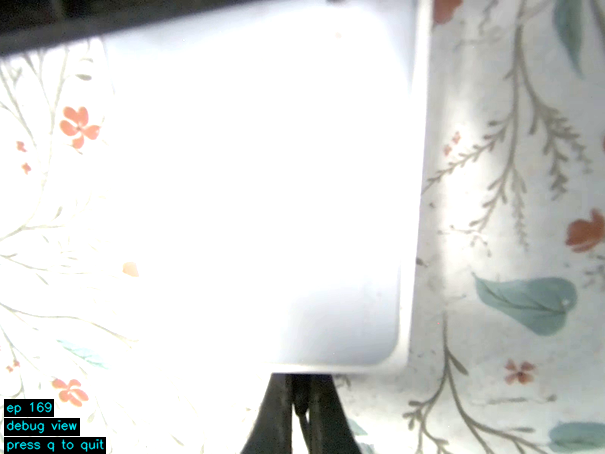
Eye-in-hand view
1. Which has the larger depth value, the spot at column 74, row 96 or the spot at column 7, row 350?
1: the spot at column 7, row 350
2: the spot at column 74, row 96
1
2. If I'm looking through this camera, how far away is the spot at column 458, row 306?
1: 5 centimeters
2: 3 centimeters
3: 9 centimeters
3
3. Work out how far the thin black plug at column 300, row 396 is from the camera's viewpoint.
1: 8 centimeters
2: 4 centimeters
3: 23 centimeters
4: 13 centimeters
1
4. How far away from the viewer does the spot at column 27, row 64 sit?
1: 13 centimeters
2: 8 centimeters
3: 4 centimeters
2
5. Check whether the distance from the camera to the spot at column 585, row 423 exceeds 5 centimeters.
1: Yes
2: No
1
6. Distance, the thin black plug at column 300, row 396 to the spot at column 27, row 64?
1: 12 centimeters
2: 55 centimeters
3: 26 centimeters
1
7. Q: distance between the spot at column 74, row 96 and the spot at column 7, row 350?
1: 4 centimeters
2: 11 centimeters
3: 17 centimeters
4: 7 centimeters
2
